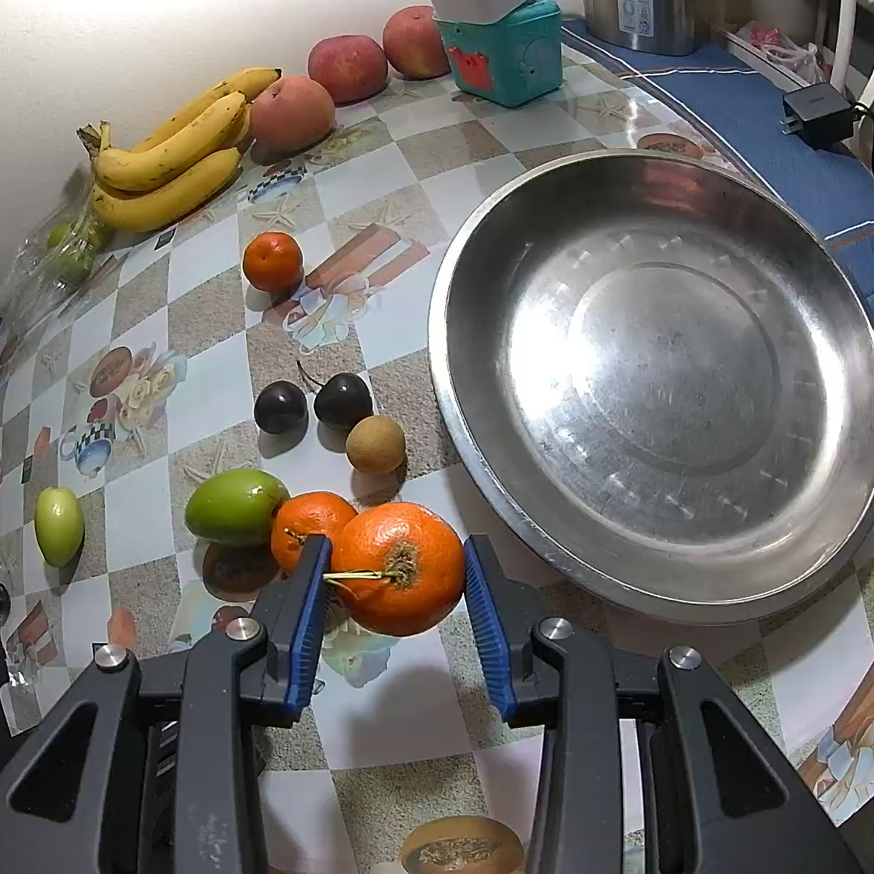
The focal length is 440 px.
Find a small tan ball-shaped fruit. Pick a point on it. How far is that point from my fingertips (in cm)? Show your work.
Where the fingertips would meet: pixel (396, 555), depth: about 12.9 cm
Small tan ball-shaped fruit: pixel (377, 447), depth: about 18.3 cm
Ahead = object depth - fingertip depth = 18.3 - 12.9 = 5.4 cm
Right of the fingertips: about -0.7 cm
Down from the fingertips: about -3.1 cm
Total distance = sqrt(ahead^2 + right^2 + down^2) = sqrt(5.4^2 + (-0.7)^2 + (-3.1)^2) = 6.3 cm
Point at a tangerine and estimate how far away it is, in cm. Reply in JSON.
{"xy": [396, 560], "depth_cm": 10.4}
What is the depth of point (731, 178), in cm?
15.8
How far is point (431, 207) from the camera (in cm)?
24.6
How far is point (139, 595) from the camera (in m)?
0.219
